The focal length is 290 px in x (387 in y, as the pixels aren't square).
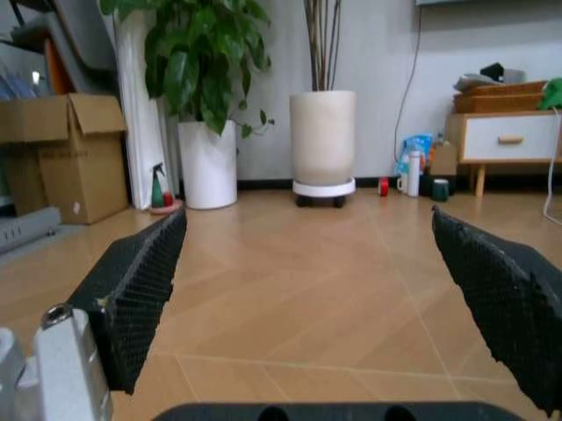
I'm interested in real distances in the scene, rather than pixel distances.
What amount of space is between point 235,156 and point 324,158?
623 millimetres

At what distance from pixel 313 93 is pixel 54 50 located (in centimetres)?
175.0

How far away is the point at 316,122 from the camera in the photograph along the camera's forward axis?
5.206 ft

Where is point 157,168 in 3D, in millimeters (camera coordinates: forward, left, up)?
(1773, 767, 205)

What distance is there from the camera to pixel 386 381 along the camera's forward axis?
579 mm

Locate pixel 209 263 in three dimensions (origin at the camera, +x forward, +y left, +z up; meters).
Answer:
(1.116, 0.277, -0.152)

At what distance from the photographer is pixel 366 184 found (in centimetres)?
212.0

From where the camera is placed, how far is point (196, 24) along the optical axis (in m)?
1.47

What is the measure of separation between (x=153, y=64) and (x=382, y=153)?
1.59 metres

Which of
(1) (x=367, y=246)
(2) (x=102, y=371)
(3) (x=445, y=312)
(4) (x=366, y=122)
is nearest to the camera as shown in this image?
(2) (x=102, y=371)

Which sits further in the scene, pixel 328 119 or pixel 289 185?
pixel 289 185

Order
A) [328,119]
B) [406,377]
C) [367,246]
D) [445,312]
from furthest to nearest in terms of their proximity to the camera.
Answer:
1. [328,119]
2. [367,246]
3. [445,312]
4. [406,377]

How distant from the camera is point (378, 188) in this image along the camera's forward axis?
2.08 meters

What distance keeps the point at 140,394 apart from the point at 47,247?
1133 millimetres

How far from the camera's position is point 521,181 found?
197.1 centimetres

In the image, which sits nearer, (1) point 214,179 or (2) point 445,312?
(2) point 445,312

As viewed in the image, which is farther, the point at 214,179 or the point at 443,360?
the point at 214,179

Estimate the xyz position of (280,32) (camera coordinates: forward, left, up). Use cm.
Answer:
(205.7, -0.6, 98.5)

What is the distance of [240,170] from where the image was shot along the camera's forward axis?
89.07 inches

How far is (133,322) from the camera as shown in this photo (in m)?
0.08

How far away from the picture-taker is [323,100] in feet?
5.12

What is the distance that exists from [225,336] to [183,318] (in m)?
0.15

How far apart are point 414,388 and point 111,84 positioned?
2.30 metres
